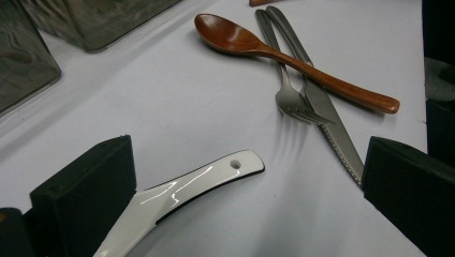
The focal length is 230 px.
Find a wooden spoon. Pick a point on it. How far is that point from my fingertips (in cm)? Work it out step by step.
Where the fingertips would meet: pixel (247, 144), depth ~ 11.4 cm
Wooden spoon: pixel (226, 36), depth ~ 20.7 cm
Forward = object depth - fingertip depth = 20.7 - 11.4 = 9.3 cm
Right of the fingertips ~ -1.0 cm
Down from the fingertips ~ -8.9 cm
Distance = sqrt(forward**2 + right**2 + down**2) = sqrt(9.3**2 + (-1.0)**2 + (-8.9)**2) = 12.9 cm
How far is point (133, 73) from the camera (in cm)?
18.8
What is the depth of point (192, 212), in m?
0.125
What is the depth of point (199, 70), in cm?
19.6
